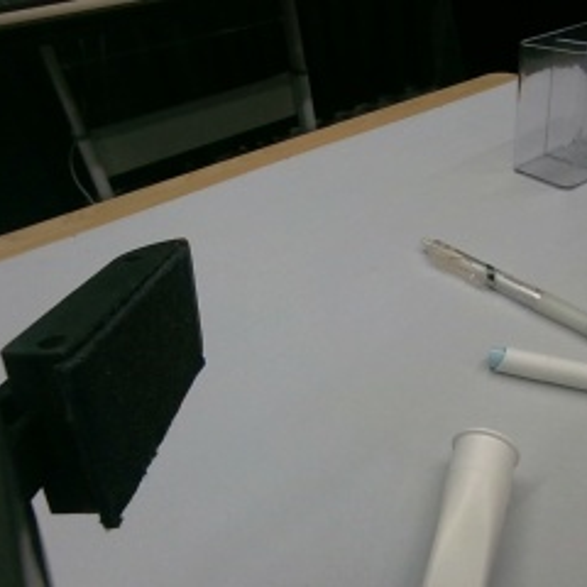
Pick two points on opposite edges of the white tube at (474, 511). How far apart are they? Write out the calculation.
Physical size ≈ 2.2 cm
Edges: (440, 504), (502, 517)
Size in pixels = sqrt((502 - 440)^2 + (517 - 504)^2) = 63 px
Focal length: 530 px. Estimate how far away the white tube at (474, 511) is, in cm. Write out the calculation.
Distance from the camera = focal length * physical size / size in pixels = 530 * 2.2 / 63 = 18.5 cm
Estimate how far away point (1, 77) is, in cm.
149.8
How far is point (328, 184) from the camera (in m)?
0.465
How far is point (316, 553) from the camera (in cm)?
19.9
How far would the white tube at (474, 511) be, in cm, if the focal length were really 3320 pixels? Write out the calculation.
Distance from the camera = focal length * physical size / size in pixels = 3320 * 2.2 / 63 = 115.9 cm
